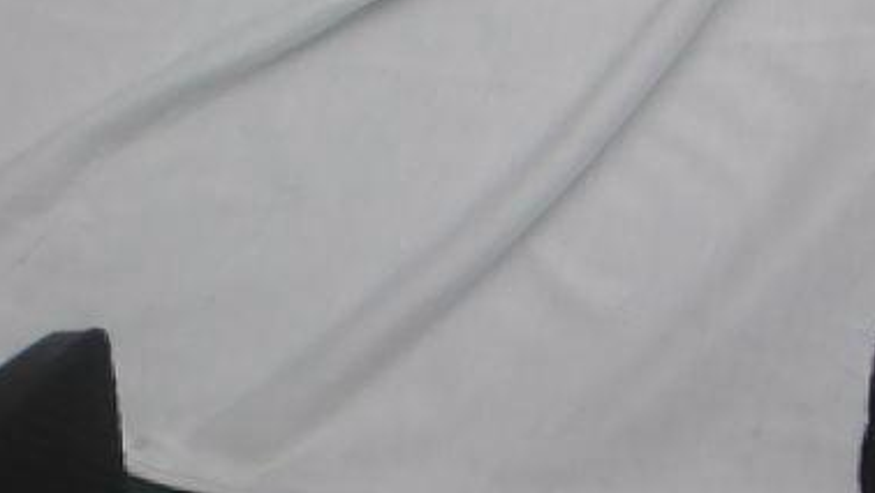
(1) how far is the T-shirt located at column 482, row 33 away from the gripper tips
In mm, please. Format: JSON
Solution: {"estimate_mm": 307}
